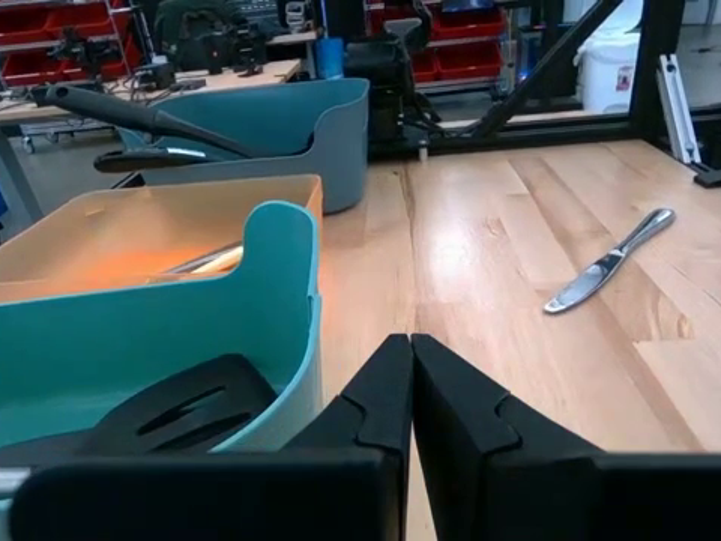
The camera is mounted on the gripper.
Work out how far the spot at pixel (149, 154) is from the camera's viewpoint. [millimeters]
501 mm

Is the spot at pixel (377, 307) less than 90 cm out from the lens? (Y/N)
Y

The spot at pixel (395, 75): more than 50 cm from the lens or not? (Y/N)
Y

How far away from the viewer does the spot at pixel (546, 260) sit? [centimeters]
42.0 cm

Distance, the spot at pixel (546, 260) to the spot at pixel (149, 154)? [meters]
0.402 m

